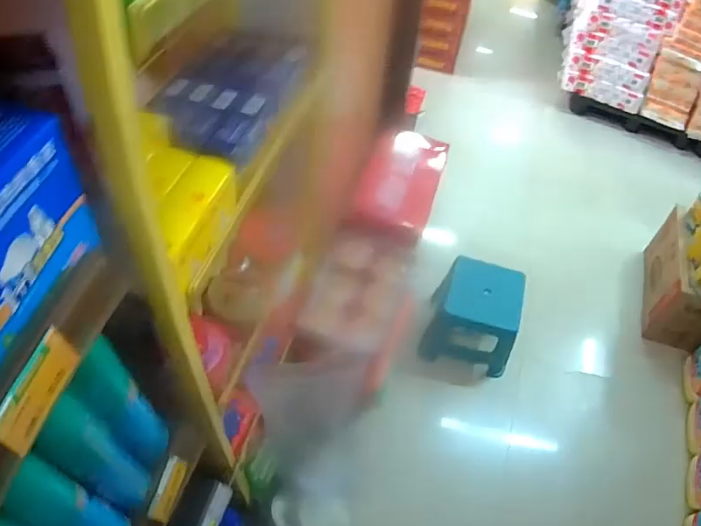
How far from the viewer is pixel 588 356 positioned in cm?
175.2

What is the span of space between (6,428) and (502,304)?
1399 millimetres

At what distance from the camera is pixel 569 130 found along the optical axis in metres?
2.332

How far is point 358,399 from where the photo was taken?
4.195 feet

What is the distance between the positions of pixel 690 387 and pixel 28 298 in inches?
76.36

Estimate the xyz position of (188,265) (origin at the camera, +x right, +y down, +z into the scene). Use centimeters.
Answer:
(-15.9, 0.5, 51.4)

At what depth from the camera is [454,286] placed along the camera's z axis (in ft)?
4.896

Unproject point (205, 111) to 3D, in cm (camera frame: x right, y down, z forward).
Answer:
(-18.6, -18.8, 64.7)

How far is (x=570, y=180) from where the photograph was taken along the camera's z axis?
213.7 centimetres

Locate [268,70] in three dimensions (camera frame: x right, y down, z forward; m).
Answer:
(-0.114, -0.262, 0.700)

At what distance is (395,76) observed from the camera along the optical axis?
1.259 metres

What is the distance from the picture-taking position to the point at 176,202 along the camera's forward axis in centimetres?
50.8

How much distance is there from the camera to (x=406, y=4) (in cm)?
116.1

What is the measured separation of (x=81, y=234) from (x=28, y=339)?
0.086 metres

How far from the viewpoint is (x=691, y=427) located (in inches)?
58.79
